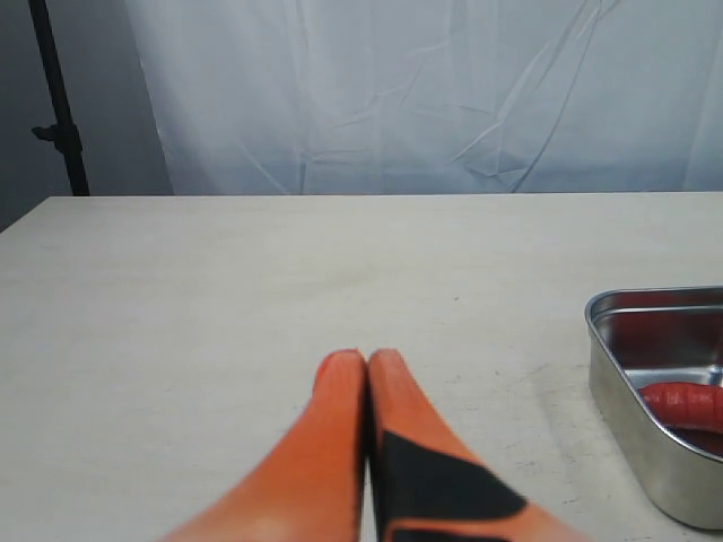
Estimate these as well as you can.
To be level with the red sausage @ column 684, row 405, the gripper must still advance 189 millimetres.
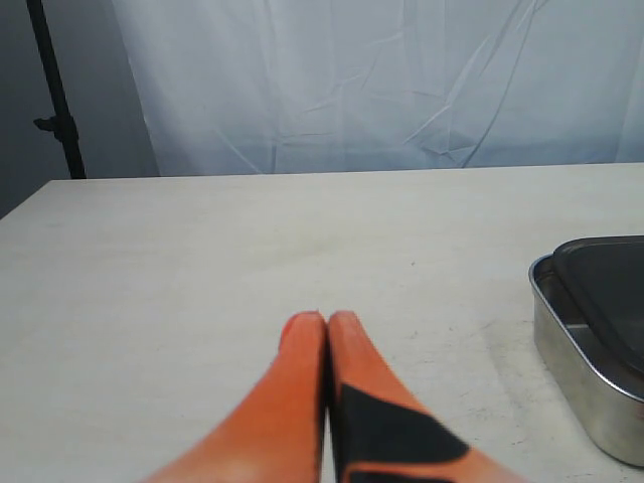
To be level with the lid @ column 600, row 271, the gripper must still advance 220 millimetres.
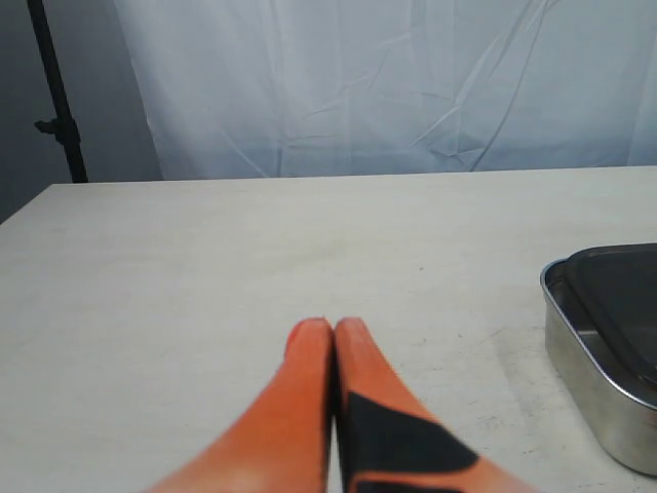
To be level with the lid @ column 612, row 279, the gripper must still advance 217 millimetres.
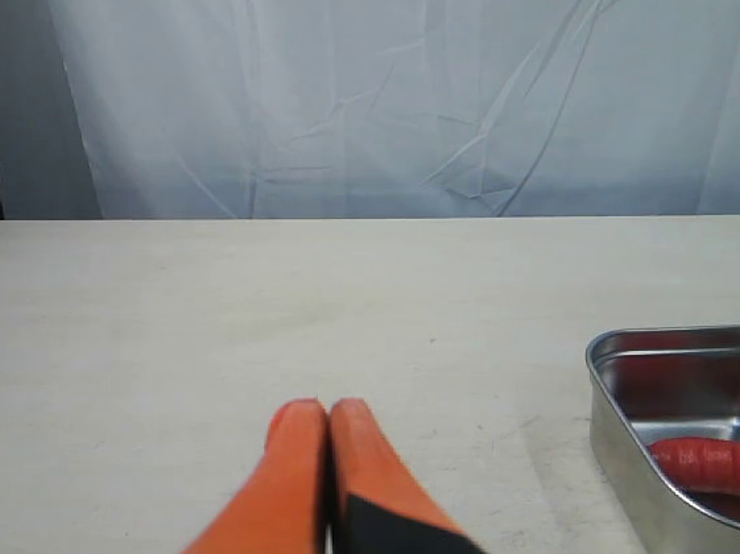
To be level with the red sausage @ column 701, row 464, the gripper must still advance 189 millimetres.
